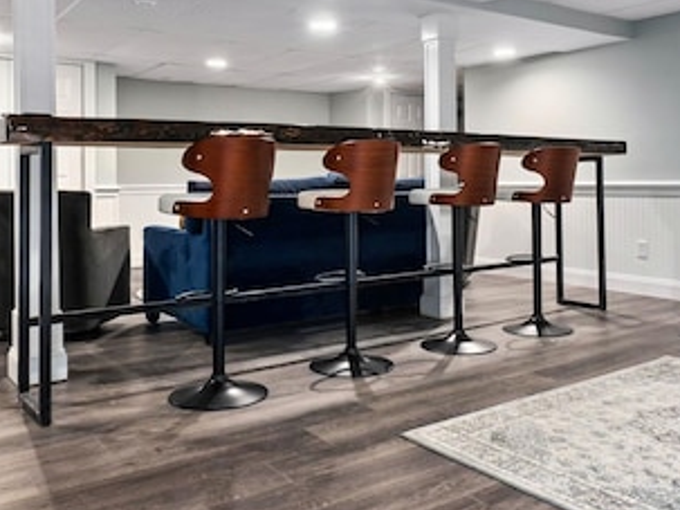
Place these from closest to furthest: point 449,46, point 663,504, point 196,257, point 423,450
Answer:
point 663,504, point 423,450, point 196,257, point 449,46

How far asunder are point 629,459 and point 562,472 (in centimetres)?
28

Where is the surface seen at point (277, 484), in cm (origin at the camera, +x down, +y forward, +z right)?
(71, 229, -19)

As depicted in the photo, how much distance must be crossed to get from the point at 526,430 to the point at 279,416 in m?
0.97

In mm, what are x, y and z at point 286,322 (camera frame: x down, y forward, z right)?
(433, 4770, -353)

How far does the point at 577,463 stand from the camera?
94.2 inches

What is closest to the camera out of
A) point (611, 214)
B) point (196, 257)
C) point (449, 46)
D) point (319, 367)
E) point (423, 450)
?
point (423, 450)

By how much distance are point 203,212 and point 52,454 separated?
40.4 inches

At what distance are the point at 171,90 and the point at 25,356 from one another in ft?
19.5

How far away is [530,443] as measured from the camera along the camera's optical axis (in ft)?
8.44

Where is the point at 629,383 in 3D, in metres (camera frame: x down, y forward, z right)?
(0.58, 3.30, 1.34)

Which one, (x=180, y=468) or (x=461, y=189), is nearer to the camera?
(x=180, y=468)

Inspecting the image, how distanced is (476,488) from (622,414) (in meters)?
0.95

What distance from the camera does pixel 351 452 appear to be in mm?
2544

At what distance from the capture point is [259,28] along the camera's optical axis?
5612 millimetres

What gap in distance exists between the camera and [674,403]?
299 cm

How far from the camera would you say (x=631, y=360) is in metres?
3.72

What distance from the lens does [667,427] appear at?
2.71 m

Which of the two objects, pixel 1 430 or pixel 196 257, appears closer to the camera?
pixel 1 430

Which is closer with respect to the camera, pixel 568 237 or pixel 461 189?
pixel 461 189

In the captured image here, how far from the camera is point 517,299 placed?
18.5ft

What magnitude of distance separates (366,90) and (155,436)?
285 inches

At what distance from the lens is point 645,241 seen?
19.6 ft
